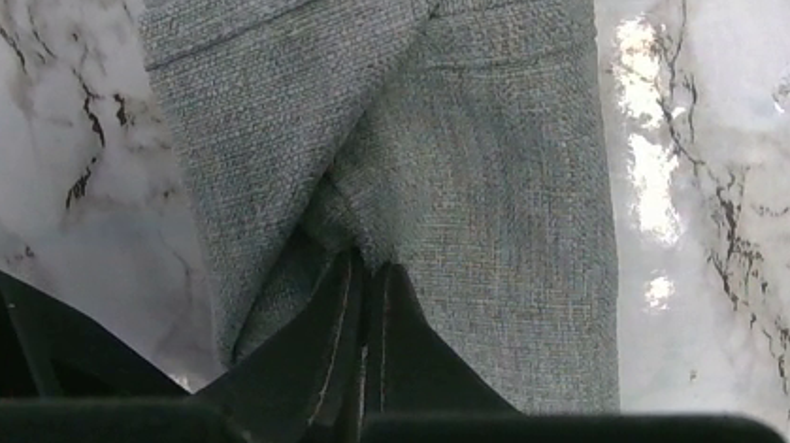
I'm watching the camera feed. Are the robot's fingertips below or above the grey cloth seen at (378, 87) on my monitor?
below
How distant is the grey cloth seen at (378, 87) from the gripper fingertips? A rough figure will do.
about 4 centimeters
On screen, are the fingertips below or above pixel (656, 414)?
above
